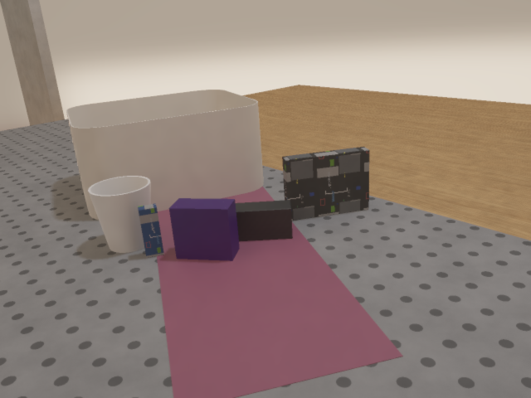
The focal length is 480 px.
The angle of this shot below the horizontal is 21 deg.
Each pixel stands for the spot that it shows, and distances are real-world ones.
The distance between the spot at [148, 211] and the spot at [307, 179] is 24 centimetres.
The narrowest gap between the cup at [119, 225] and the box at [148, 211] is 1 centimetre.
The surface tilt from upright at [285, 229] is 0 deg.
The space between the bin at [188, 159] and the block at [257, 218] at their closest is 15 centimetres.
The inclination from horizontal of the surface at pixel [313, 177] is 90 deg.
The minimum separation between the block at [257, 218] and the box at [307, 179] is 3 centimetres.
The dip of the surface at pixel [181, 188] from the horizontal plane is 90 deg.
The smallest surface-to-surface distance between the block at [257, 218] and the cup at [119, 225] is 11 centimetres.
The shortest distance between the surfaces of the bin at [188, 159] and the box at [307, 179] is 14 centimetres.
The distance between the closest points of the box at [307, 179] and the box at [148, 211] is 20 centimetres.
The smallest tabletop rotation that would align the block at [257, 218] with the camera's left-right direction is 1 deg.
